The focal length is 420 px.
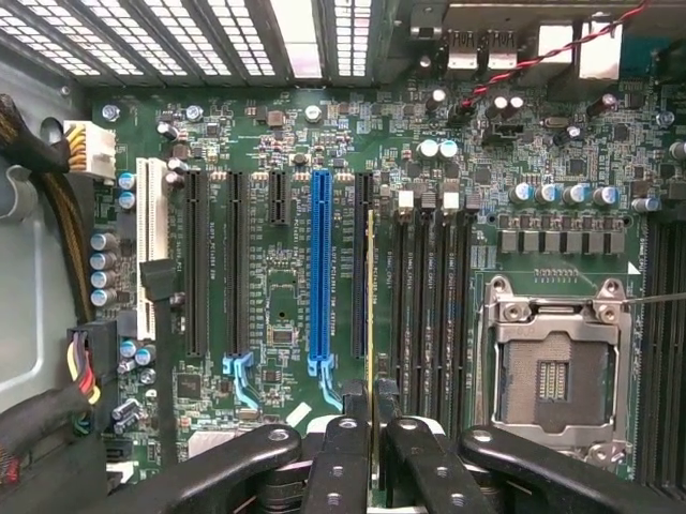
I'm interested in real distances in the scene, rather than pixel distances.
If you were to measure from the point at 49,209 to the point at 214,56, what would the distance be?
103mm

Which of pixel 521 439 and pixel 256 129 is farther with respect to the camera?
pixel 256 129

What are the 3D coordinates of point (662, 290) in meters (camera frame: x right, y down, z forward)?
(0.157, 0.014, 0.204)

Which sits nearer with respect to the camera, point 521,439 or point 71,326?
point 521,439

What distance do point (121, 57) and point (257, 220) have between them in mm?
90

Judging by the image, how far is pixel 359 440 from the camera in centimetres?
10.0

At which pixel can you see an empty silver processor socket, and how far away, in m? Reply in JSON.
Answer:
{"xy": [552, 365], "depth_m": 0.209}

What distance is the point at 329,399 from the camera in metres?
0.196

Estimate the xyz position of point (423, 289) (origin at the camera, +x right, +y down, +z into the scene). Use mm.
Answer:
(40, 13, 206)

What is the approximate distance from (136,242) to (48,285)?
42 millimetres

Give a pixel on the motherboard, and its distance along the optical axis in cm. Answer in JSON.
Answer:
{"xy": [268, 311], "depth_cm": 21.2}

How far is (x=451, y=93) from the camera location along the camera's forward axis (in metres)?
0.204

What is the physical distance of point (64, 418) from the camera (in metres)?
0.156

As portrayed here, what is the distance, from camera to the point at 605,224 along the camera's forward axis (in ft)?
0.676

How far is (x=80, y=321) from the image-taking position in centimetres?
21.1

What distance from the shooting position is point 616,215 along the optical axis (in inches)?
8.11

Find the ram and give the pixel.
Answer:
(372, 300)

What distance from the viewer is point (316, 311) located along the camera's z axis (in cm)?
20.0

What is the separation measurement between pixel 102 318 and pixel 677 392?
11.44 inches
